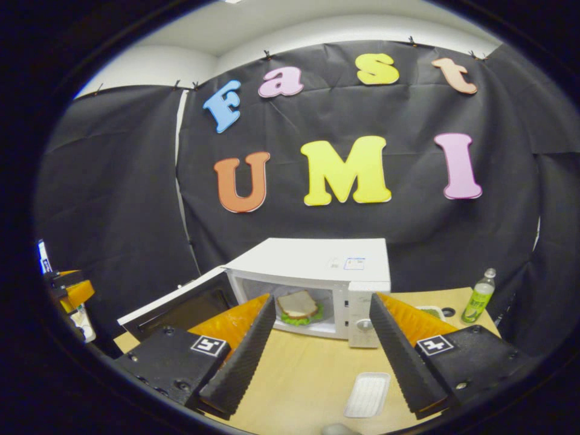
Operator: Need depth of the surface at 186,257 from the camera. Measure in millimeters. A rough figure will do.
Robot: About 1082 millimetres
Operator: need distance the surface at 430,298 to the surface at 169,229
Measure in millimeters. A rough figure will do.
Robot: About 1350 millimetres
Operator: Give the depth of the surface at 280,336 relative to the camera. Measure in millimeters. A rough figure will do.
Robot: About 481 millimetres
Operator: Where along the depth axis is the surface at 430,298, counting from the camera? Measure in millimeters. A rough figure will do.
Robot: About 499 millimetres
